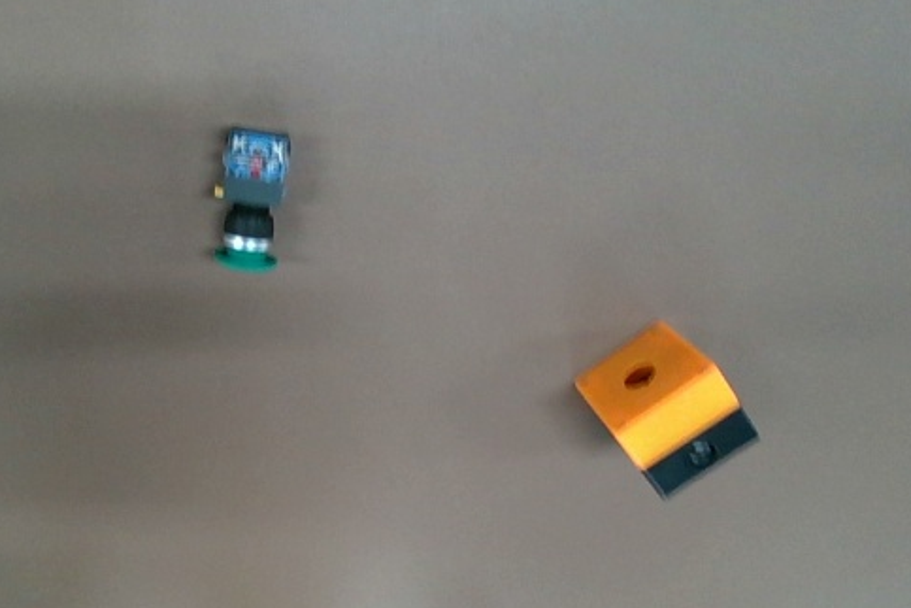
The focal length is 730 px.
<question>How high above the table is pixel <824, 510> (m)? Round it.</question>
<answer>0.00</answer>
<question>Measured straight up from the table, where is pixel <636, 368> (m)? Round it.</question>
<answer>0.03</answer>
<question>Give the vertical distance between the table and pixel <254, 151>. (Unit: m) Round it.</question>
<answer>0.02</answer>
